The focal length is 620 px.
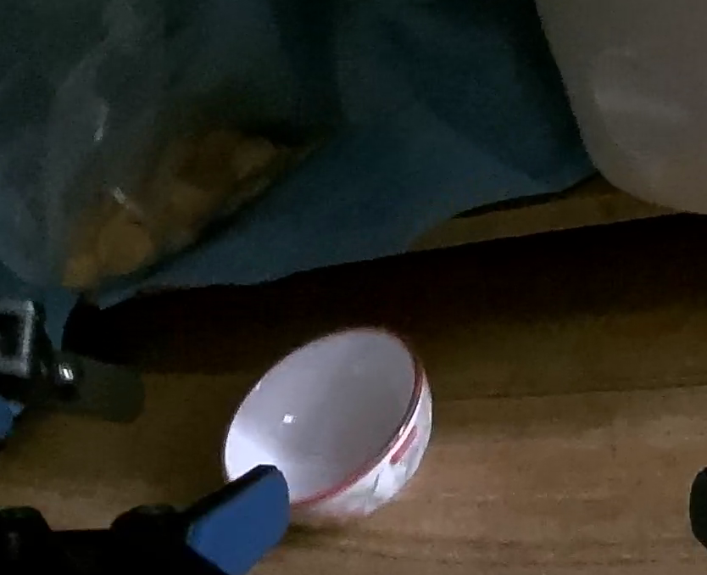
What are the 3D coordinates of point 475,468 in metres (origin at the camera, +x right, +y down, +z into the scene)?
(0.042, 0.064, 0.208)

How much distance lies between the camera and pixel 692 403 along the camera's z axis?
0.594 feet

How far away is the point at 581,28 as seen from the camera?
5.84 inches

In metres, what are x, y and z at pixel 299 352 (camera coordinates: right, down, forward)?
(-0.023, 0.027, 0.257)

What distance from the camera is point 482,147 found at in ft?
0.692

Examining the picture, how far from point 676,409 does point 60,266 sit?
1.054ft

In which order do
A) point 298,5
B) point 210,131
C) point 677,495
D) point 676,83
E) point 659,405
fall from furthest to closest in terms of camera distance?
point 210,131, point 298,5, point 659,405, point 677,495, point 676,83

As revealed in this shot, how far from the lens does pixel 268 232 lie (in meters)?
0.285

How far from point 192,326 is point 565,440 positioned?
0.283 meters

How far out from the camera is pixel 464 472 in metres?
0.209

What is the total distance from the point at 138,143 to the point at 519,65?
18.9 cm

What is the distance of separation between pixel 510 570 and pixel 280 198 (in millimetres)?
202

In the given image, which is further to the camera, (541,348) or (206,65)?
(206,65)

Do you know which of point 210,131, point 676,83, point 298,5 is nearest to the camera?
point 676,83

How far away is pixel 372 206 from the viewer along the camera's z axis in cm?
24.1

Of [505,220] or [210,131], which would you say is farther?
[210,131]

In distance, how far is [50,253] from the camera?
12.77 inches

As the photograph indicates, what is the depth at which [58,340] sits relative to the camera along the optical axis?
1.302 ft

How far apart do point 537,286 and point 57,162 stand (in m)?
0.248

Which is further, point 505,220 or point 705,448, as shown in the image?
point 505,220

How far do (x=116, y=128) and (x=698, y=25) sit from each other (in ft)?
0.853

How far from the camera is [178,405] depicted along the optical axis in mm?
342

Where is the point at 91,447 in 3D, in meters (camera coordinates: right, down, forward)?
(-0.169, 0.096, 0.359)
